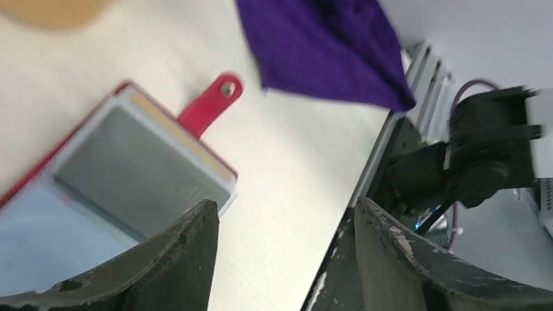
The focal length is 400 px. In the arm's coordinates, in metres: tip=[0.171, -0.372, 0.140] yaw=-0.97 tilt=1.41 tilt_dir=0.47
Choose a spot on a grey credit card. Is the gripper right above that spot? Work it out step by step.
Grey credit card: pixel (126, 171)
Spot straight below the gripper: (153, 268)
Gap right in the picture ≈ -0.033 m
Gap up in the picture ≈ 0.047 m
Picture right, in the arm's axes = (cos(yaw), sin(yaw)) = (cos(-0.97), sin(-0.97)) = (0.565, -0.825)
Picture up, in the arm's axes = (-sin(yaw), cos(yaw)) = (0.825, 0.565)
Move = gap right × picture right + gap up × picture up = -0.033 × (0.565, -0.825) + 0.047 × (0.825, 0.565) = (0.020, 0.054) m
Target = tip + move = (0.171, -0.372) + (0.020, 0.054) = (0.191, -0.318) m
Distance to move = √(0.020² + 0.054²) = 0.058 m
Lined up (within 0.02 m)? 0.058 ≥ 0.02, so no
